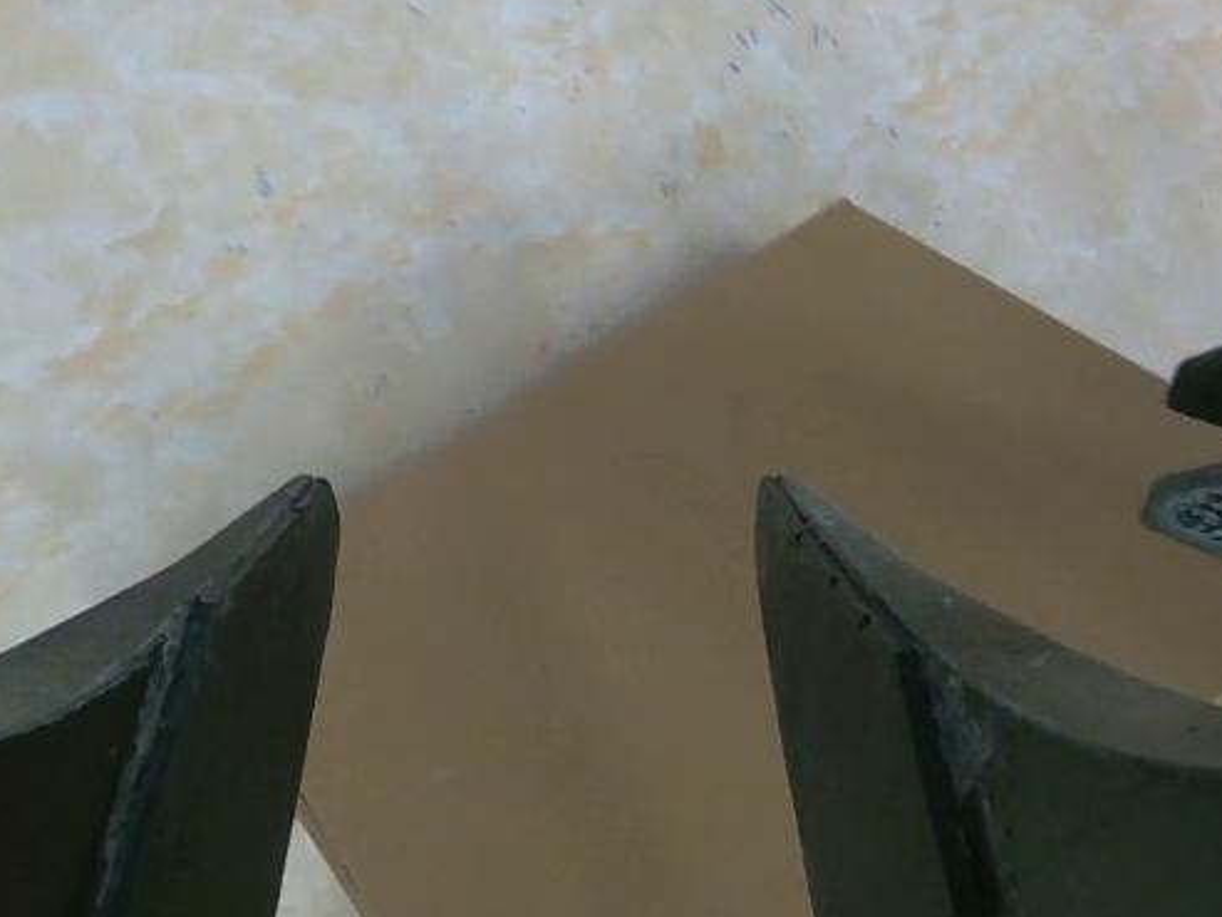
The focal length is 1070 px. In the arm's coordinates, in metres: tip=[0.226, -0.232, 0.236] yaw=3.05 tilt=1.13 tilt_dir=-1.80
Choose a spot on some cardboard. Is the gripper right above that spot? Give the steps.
Cardboard: pixel (551, 819)
Where the gripper would land: (391, 566)
Gap right in the picture ≈ 0.029 m
Gap up in the picture ≈ -0.058 m
Picture right, in the arm's axes = (cos(yaw), sin(yaw)) = (cos(3.05), sin(3.05)) = (-0.996, 0.091)
Picture up, in the arm's axes = (-sin(yaw), cos(yaw)) = (-0.091, -0.996)
Move = gap right × picture right + gap up × picture up = 0.029 × (-0.996, 0.091) + (-0.058) × (-0.091, -0.996) = (-0.024, 0.060) m
Target = tip + move = (0.226, -0.232) + (-0.024, 0.060) = (0.202, -0.172) m
Length of the move = √((-0.024)² + 0.060²) = 0.065 m
Lined up (within 0.02 m)? 0.065 ≥ 0.02, so no
